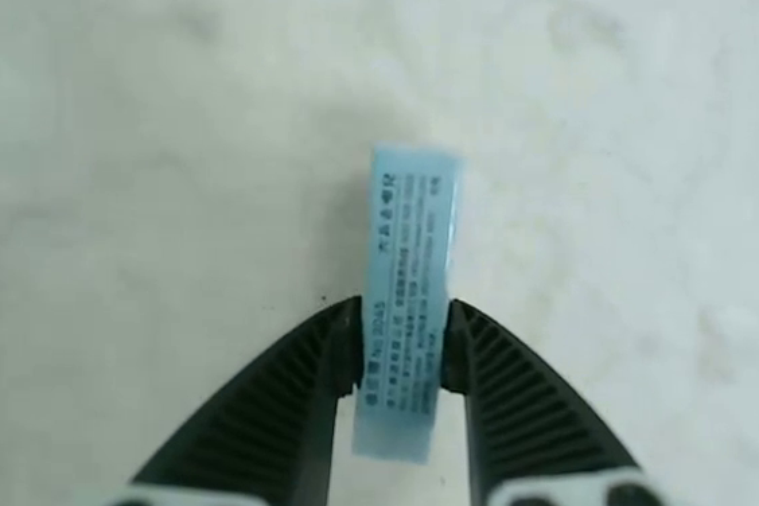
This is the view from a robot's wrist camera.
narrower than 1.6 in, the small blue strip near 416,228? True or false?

true

